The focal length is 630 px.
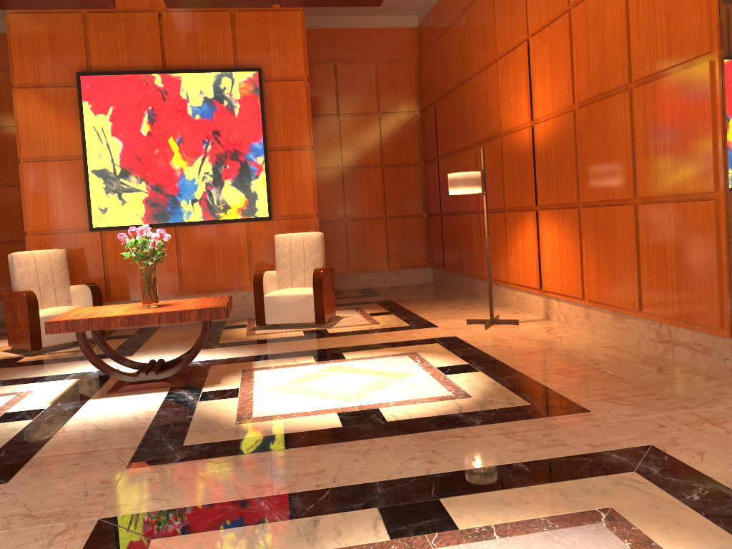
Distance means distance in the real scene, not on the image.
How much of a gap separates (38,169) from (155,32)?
1.98 meters

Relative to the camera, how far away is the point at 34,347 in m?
5.92

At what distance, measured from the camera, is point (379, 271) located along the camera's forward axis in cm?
988

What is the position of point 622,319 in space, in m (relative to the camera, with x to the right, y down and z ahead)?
(1.94, 0.53, 4.79)

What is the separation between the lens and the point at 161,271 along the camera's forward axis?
7183 millimetres

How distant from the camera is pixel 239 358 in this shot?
517cm

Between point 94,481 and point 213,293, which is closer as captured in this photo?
point 94,481

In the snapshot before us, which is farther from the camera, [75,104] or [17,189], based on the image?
[17,189]

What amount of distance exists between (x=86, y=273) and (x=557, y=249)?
16.5 feet

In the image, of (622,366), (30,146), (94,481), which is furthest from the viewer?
(30,146)

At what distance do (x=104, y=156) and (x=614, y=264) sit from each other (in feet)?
17.6

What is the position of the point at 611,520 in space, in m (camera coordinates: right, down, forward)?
(0.83, 0.91, 2.13)

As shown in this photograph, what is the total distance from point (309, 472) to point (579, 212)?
348 centimetres

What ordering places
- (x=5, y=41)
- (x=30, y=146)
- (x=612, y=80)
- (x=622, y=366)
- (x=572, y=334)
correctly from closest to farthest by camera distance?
(x=622, y=366), (x=612, y=80), (x=572, y=334), (x=30, y=146), (x=5, y=41)

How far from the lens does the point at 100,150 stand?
697 centimetres

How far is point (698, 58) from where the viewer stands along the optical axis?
3740 millimetres

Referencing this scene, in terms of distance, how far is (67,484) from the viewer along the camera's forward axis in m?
2.75

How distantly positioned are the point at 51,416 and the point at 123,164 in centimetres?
382

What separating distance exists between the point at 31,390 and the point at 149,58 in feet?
13.3

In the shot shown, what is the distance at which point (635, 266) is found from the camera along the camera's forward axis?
4.48m

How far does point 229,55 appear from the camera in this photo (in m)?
7.22

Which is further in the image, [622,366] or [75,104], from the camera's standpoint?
[75,104]

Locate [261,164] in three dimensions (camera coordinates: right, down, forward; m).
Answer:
(-1.19, -0.97, 7.27)
